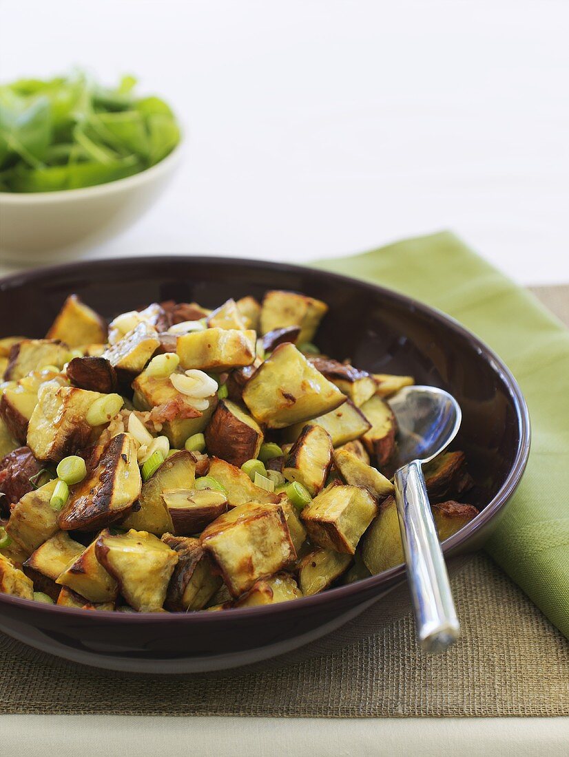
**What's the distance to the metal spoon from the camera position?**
approximately 540 mm

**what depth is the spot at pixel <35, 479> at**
approximately 586 mm

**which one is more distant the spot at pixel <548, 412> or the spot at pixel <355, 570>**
the spot at pixel <548, 412>

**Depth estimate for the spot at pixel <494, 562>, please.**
approximately 623 mm

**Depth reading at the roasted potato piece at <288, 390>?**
approximately 605 mm

